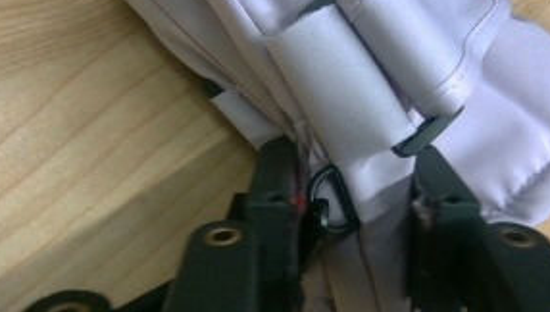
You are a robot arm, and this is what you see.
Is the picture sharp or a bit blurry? The picture is a bit soft and blurry, especially around the gripper in the foreground.
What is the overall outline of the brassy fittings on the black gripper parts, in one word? Round
What's the distance from my viewpoint to the strap at pixel x=350, y=87? Give it in m. Just the number. 0.076
What is the true 3D distance from the surface at x=158, y=147 to the surface at x=110, y=43? Give it in m. Just the number. 0.031
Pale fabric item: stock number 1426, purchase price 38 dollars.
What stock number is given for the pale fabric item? Stock number 1426
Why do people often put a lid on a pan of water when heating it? A lid traps heat and steam, so the water comes to the boil faster.
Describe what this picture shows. A black gripper is positioned around a pale fabric item with straps and dark fittings, lying on a wood-grain surface.
How far away does the surface at x=110, y=43 sit from the point where this was shot? Give it in m. Just the number. 0.115
